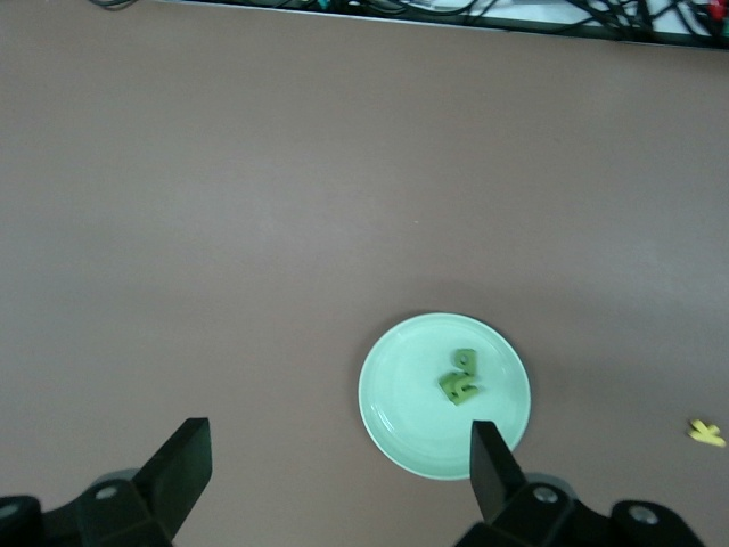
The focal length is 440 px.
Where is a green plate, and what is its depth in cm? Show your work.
Location: (399, 389)
Edges: (371, 438), (513, 350)
Apparent size = sqrt((513 - 371)^2 + (438 - 350)^2) = 167 px
Physical size: about 20.0 cm
Distance = focal length * physical size / apparent size = 440 * 20.0 / 167 = 52.7 cm
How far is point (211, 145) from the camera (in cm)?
57.3
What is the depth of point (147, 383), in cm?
60.0
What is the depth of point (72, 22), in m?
0.59
